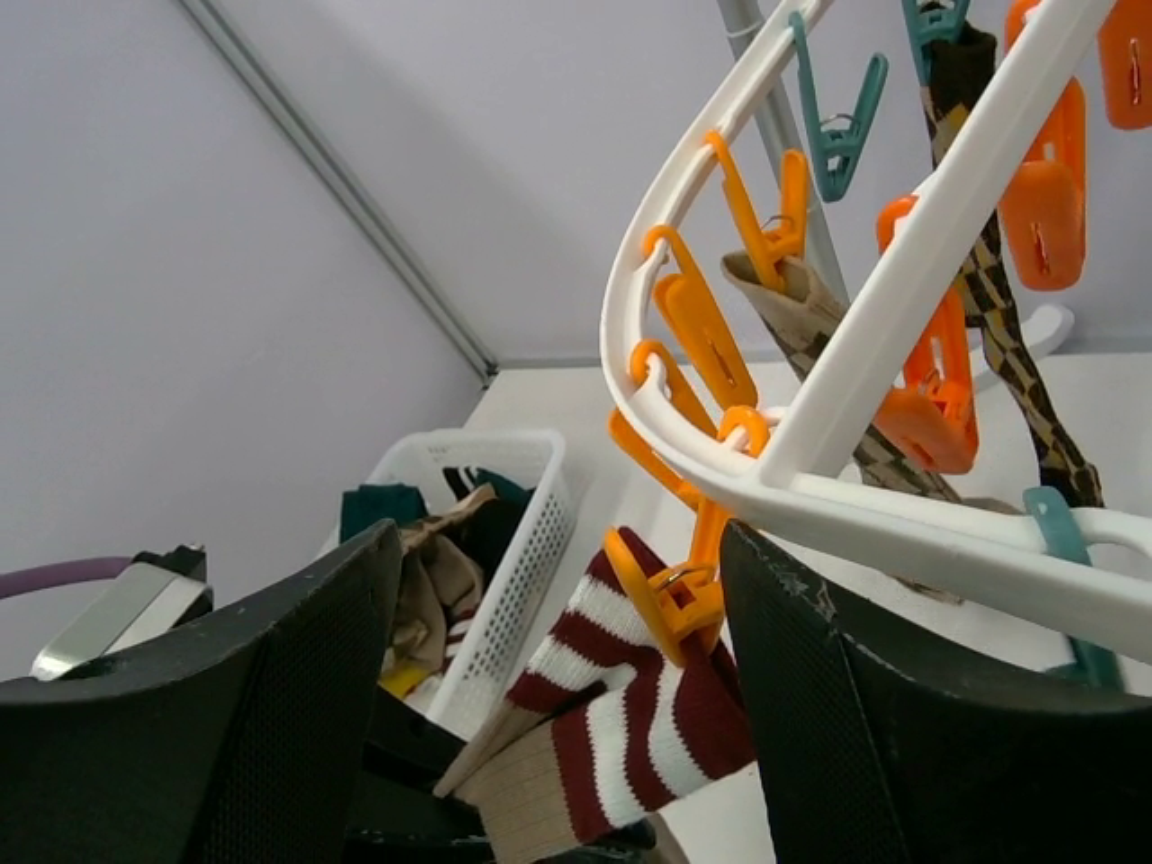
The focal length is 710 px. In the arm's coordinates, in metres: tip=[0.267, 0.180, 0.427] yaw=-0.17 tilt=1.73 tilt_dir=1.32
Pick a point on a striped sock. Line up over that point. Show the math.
Striped sock: at (605, 733)
Where the gripper would land: (651, 652)
Offset right in the picture ~ -0.018 m
Offset up in the picture ~ -0.012 m
Picture right, in the arm's axes = (cos(yaw), sin(yaw)) = (cos(-0.17), sin(-0.17)) = (0.986, -0.169)
Picture up, in the arm's axes = (-sin(yaw), cos(yaw)) = (0.169, 0.986)
Move = offset right * picture right + offset up * picture up = -0.018 * (0.986, -0.169) + (-0.012) * (0.169, 0.986) = (-0.020, -0.009) m
Goal = tip + move = (0.267, 0.180) + (-0.020, -0.009) = (0.247, 0.171) m
Distance to move = sqrt((-0.020)**2 + (-0.009)**2) = 0.022 m
Already lined up (within 0.02 m)? 0.022 >= 0.02, so no
